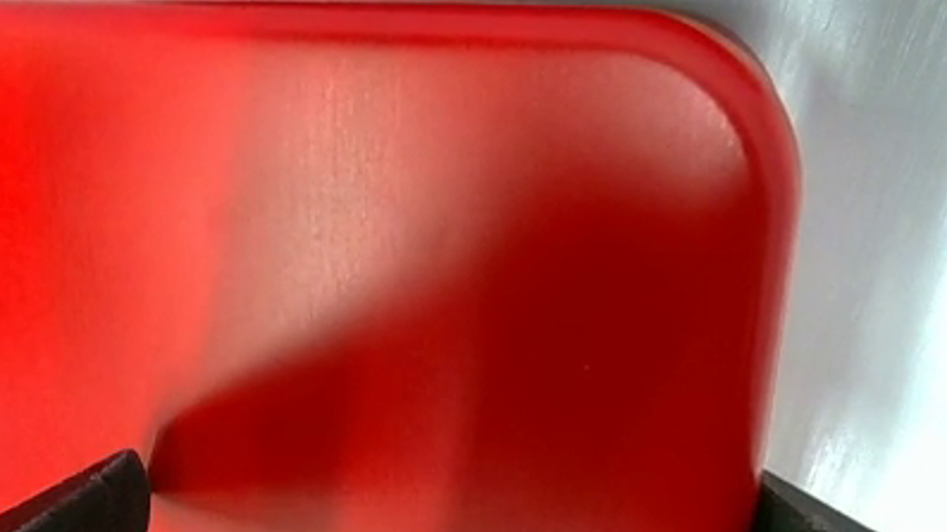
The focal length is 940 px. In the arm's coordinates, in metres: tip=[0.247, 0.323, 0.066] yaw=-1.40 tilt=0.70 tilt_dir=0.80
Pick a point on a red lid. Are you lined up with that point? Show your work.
Red lid: at (411, 282)
Going straight down, the gripper lands at: (427, 479)
Offset right in the image ~ 0.004 m
Offset up in the image ~ 0.035 m
Image right, in the arm's axes = (cos(yaw), sin(yaw)) = (cos(-1.40), sin(-1.40)) = (0.170, -0.985)
Image up, in the arm's axes = (-sin(yaw), cos(yaw)) = (0.985, 0.170)
Move = offset right * image right + offset up * image up = 0.004 * (0.170, -0.985) + 0.035 * (0.985, 0.170) = (0.035, 0.002) m
New position = tip + move = (0.247, 0.323) + (0.035, 0.002) = (0.282, 0.325) m
Length of the move = sqrt(0.035**2 + 0.002**2) = 0.035 m
Lined up (within 0.02 m)? 0.035 >= 0.02, so no
